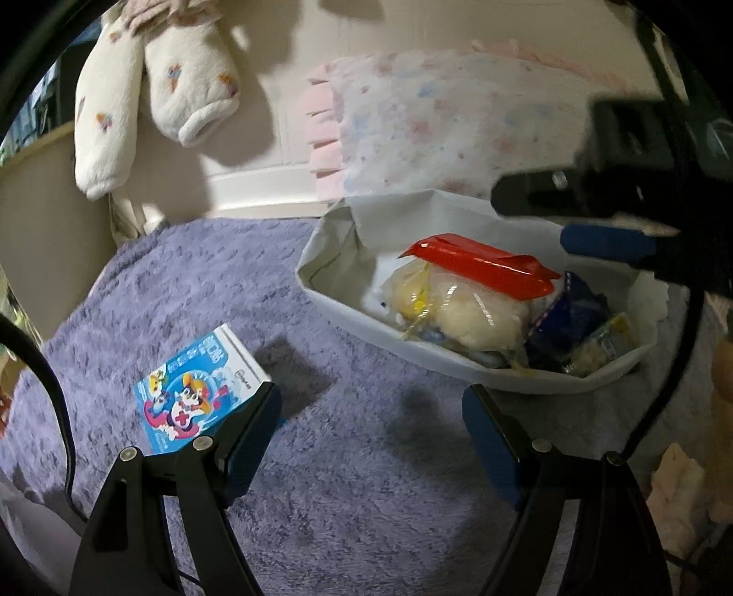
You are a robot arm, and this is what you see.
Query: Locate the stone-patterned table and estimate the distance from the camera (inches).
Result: No stone-patterned table in view, so I can't say.
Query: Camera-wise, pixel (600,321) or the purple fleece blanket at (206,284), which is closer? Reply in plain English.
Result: Of the purple fleece blanket at (206,284) and pixel (600,321), the one nearer the lens is pixel (600,321).
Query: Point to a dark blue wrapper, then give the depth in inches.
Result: (573,316), 8in
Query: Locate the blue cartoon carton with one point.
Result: (202,394)
